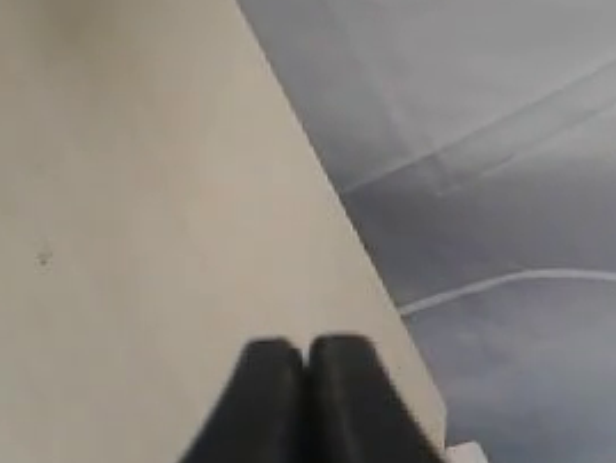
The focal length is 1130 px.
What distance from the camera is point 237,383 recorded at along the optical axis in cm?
10.6

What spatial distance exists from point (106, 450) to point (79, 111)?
0.14 metres

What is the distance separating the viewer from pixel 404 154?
83.9cm

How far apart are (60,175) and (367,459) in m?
0.37

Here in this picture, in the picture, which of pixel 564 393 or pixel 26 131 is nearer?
pixel 26 131

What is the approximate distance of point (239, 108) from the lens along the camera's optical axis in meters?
0.63

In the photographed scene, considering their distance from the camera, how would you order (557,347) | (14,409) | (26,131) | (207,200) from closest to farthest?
1. (14,409)
2. (26,131)
3. (207,200)
4. (557,347)

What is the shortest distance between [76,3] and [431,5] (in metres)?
0.34

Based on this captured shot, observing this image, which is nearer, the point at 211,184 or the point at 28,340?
the point at 28,340

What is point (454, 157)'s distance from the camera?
32.76 inches

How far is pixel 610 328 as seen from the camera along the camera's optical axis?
872mm

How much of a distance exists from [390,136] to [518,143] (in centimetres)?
9.4

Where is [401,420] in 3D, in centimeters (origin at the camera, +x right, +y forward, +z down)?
(0.8, 9.8, 1.6)

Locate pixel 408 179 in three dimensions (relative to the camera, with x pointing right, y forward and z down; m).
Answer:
(0.076, 0.848, -0.039)

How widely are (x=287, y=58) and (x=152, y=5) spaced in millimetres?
252

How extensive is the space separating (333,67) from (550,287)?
0.24 metres

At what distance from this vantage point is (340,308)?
2.210 ft

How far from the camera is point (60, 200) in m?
0.44

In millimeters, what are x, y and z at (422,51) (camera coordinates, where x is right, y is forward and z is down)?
(82, 797, -128)

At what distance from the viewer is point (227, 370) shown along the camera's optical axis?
52.1 cm

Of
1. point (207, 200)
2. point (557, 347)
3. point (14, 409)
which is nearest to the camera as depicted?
point (14, 409)

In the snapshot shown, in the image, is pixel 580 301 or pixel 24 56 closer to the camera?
pixel 24 56

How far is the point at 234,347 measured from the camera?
53.6 centimetres
